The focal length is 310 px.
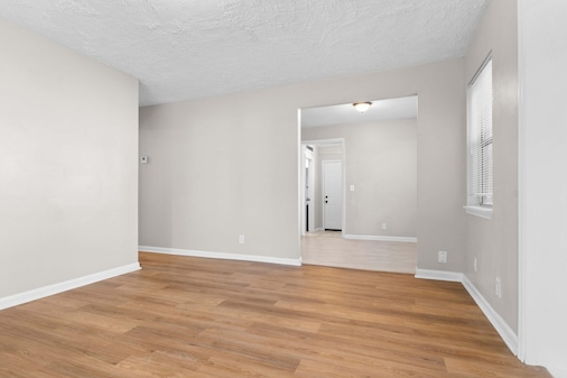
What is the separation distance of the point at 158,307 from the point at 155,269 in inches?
55.8

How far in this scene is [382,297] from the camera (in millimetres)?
2847

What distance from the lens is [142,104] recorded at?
4961mm

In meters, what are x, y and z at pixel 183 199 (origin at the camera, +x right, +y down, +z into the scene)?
(-1.62, 0.16, 4.77)

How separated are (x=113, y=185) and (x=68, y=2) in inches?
74.6

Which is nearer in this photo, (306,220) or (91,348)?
(91,348)

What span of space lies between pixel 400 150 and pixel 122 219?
552 centimetres

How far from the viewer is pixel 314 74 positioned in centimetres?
387

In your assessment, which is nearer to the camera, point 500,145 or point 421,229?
point 500,145

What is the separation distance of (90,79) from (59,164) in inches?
40.1

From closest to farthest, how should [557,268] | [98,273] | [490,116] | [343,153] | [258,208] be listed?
[557,268] → [490,116] → [98,273] → [258,208] → [343,153]

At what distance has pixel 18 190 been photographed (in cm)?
257

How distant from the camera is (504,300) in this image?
82.8 inches

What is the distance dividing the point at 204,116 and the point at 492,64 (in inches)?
141

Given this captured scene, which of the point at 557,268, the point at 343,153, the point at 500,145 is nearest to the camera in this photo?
the point at 557,268

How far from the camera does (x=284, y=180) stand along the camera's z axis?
424cm

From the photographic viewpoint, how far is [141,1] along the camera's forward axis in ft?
7.59

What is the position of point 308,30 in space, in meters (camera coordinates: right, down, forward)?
(0.22, -1.43, 2.84)

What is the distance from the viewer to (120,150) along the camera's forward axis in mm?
3603

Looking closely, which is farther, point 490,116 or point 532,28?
point 490,116

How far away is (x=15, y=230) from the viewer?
2.53 m

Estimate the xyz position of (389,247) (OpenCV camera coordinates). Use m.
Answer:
(1.94, 1.09, 5.77)

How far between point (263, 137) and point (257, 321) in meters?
2.71
